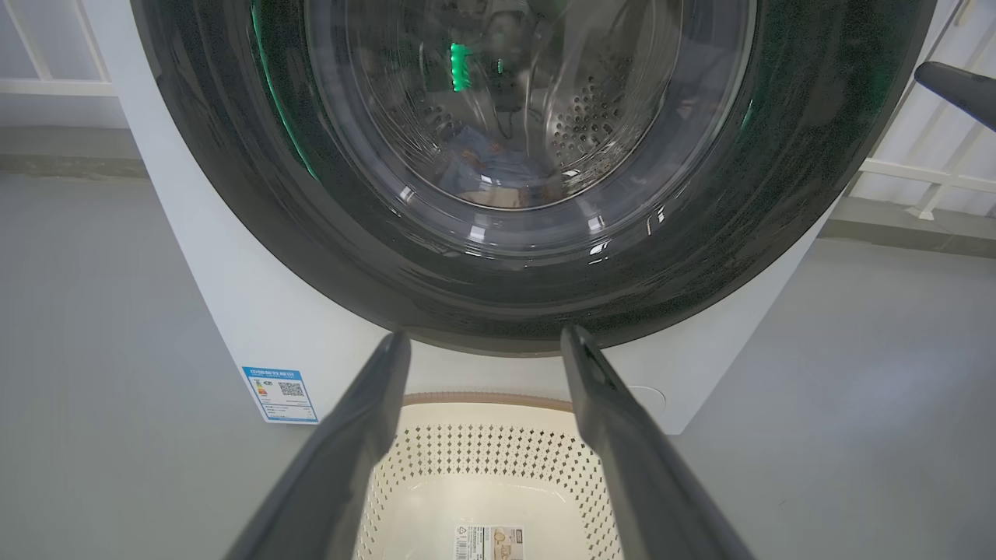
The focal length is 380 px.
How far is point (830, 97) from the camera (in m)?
0.23
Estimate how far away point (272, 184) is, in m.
0.28
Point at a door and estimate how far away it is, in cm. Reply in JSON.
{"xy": [700, 256], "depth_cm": 30.3}
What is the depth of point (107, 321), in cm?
61.8
